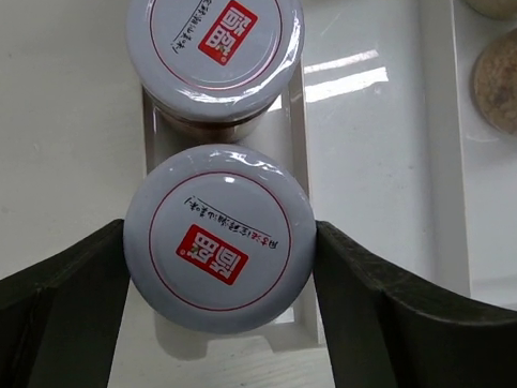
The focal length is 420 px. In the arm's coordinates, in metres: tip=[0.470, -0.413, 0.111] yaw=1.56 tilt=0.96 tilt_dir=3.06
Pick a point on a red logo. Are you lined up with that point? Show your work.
Red logo: at (218, 252)
Going straight down, the gripper lands at: (220, 228)
Error right in the image ~ -0.002 m
Error up in the image ~ -0.006 m
Image right, in the arm's axes = (cos(yaw), sin(yaw)) = (cos(1.56), sin(1.56)) = (0.011, 1.000)
Image up, in the arm's axes = (-sin(yaw), cos(yaw)) = (-1.000, 0.011)
Move = error right * image right + error up * image up = -0.002 * (0.011, 1.000) + (-0.006) * (-1.000, 0.011) = (0.006, -0.002) m
Target = tip + move = (0.470, -0.413) + (0.006, -0.002) = (0.476, -0.415) m
Distance to move = sqrt(0.006**2 + (-0.002)**2) = 0.006 m
Lined up (within 0.02 m)? 0.006 < 0.02, so yes
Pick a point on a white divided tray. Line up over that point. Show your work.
White divided tray: at (363, 167)
Going straight down, the gripper lands at: (220, 228)
Error right in the image ~ 0.087 m
Error up in the image ~ 0.031 m
Image right, in the arm's axes = (cos(yaw), sin(yaw)) = (cos(1.56), sin(1.56)) = (0.011, 1.000)
Image up, in the arm's axes = (-sin(yaw), cos(yaw)) = (-1.000, 0.011)
Move = error right * image right + error up * image up = 0.087 * (0.011, 1.000) + 0.031 * (-1.000, 0.011) = (-0.030, 0.087) m
Target = tip + move = (0.470, -0.413) + (-0.030, 0.087) = (0.440, -0.326) m
Distance to move = sqrt((-0.030)**2 + 0.087**2) = 0.092 m
Lined up already (within 0.02 m)? 0.092 >= 0.02, so no
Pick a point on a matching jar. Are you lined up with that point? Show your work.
Matching jar: at (215, 27)
Going straight down, the gripper lands at: (220, 228)
Error right in the image ~ -0.002 m
Error up in the image ~ 0.068 m
Image right, in the arm's axes = (cos(yaw), sin(yaw)) = (cos(1.56), sin(1.56)) = (0.011, 1.000)
Image up, in the arm's axes = (-sin(yaw), cos(yaw)) = (-1.000, 0.011)
Move = error right * image right + error up * image up = -0.002 * (0.011, 1.000) + 0.068 * (-1.000, 0.011) = (-0.068, -0.001) m
Target = tip + move = (0.470, -0.413) + (-0.068, -0.001) = (0.402, -0.414) m
Distance to move = sqrt((-0.068)**2 + (-0.001)**2) = 0.068 m
Lined up (within 0.02 m)? 0.068 >= 0.02, so no
